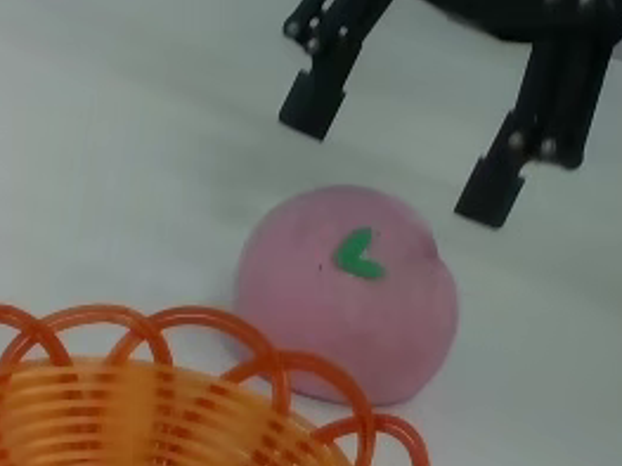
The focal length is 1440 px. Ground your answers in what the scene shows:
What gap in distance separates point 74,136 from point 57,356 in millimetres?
236

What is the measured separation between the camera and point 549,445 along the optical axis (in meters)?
0.406

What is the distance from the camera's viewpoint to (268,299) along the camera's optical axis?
39.4cm

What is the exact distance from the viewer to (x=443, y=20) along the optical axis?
0.808 metres

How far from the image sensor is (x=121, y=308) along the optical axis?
1.085 ft

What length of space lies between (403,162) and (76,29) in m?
0.168

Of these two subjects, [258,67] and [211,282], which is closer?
[211,282]

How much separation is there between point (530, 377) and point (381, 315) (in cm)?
7.7

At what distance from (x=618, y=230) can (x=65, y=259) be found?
23.5 centimetres

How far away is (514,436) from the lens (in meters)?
0.406

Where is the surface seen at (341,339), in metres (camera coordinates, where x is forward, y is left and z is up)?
(0.385, -0.008, -0.029)

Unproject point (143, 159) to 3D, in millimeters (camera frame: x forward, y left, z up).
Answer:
(528, 62, 27)

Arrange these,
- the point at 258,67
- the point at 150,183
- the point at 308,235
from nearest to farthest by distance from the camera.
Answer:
the point at 308,235 < the point at 150,183 < the point at 258,67

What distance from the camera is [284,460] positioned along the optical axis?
311 millimetres

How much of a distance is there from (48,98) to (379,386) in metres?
0.230

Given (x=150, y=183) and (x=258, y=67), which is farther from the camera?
(x=258, y=67)

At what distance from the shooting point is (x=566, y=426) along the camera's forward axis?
1.372ft

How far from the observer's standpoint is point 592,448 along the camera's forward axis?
41.0 cm

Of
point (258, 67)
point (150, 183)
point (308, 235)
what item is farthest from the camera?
point (258, 67)

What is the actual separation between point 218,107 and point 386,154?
7.2 cm

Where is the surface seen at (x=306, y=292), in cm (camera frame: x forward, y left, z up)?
(38.8, 0.1, -1.6)

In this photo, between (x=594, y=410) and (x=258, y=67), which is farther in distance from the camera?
(x=258, y=67)

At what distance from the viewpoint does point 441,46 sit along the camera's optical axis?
760mm
